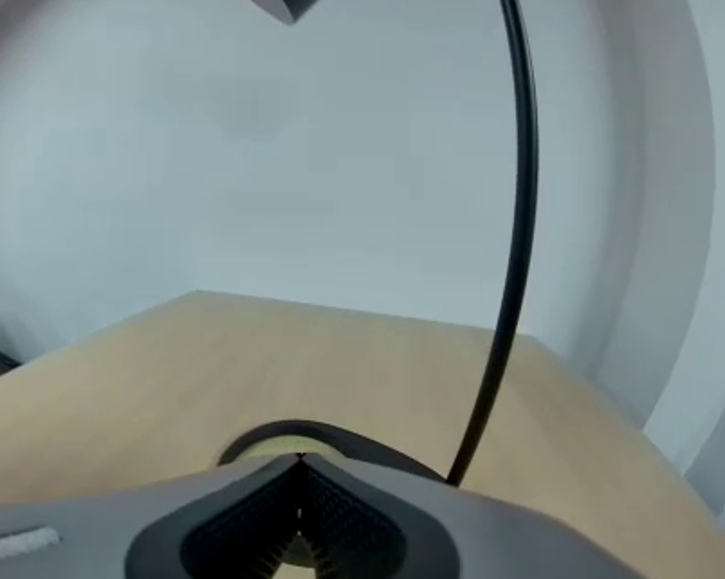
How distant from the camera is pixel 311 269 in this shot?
63.3 centimetres

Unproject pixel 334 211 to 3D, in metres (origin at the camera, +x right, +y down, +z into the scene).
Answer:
(-0.059, -0.173, 0.602)

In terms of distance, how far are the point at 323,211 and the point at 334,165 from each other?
0.345 feet

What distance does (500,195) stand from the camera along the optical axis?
0.57m

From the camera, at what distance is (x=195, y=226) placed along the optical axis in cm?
62.7

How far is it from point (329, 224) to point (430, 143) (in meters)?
0.28

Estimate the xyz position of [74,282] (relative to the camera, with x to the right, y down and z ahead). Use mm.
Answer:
(-1084, -67, 700)

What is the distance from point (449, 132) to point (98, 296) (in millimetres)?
1184

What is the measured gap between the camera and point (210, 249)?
63.9 centimetres

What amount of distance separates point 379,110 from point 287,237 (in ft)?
1.14

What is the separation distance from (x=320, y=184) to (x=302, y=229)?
0.356ft

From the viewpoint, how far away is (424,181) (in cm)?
58.0

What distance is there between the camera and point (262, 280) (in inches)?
25.45

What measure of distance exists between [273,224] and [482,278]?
492mm

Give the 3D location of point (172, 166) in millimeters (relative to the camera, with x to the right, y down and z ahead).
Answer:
(-487, -346, 595)

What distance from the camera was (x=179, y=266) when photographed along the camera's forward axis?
0.66 m

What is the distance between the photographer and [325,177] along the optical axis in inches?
23.09

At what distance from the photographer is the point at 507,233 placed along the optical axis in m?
0.59
